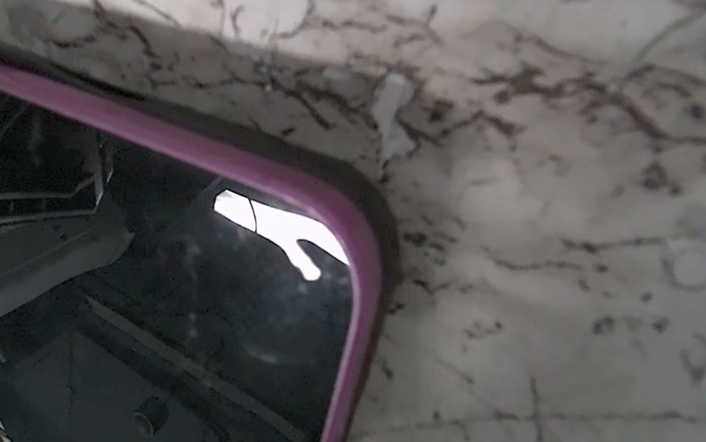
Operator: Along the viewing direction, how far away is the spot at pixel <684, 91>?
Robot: ~7.3 cm.
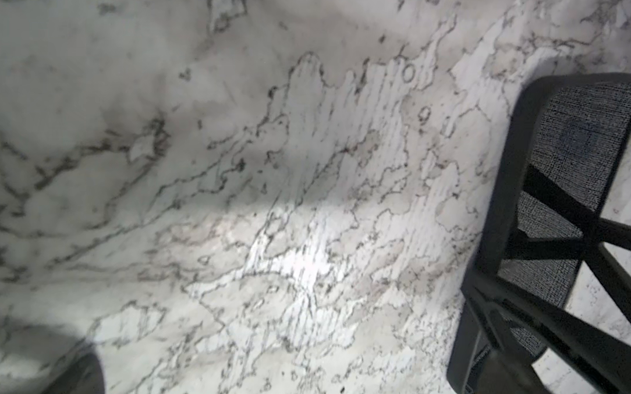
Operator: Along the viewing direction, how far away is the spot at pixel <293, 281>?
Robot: ~12.3 cm.
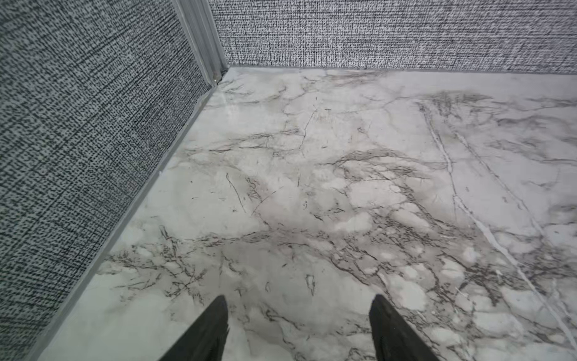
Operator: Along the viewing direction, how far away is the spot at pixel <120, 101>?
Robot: ~29.4 cm.
